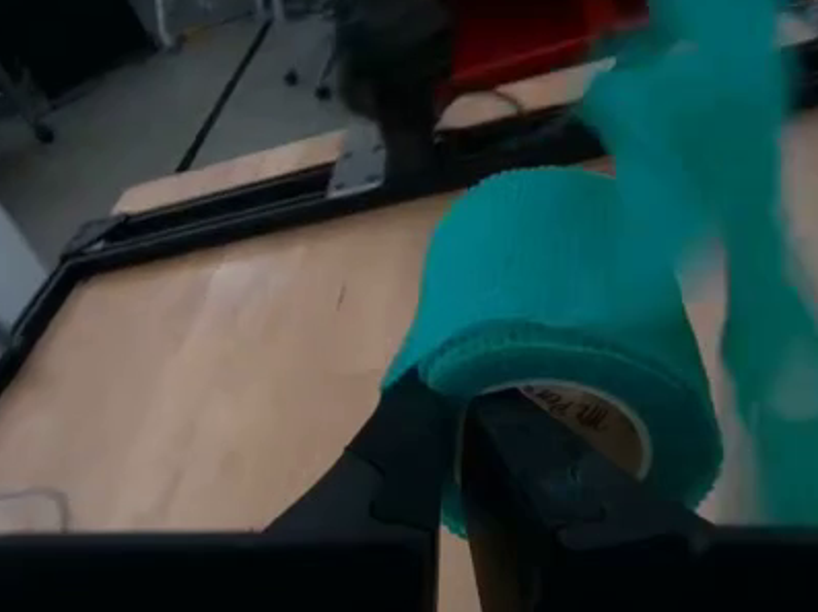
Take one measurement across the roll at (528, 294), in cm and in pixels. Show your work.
Physical size ≈ 4.7 cm
Edges: (428, 254), (701, 363)
Apparent size = √((701 − 428)² + (363 − 254)²) = 294 px
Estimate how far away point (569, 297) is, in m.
0.096
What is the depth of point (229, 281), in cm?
58.2
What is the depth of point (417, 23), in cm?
48.7
